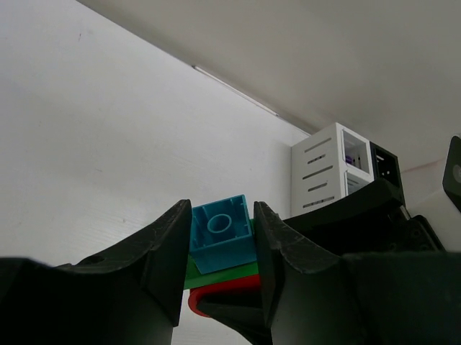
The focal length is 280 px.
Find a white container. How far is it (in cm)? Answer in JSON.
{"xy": [324, 179], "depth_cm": 53.7}
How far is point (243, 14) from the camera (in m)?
0.48
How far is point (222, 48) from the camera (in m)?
0.55
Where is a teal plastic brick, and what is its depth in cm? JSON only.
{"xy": [221, 233], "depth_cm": 14.3}
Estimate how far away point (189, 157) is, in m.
0.50
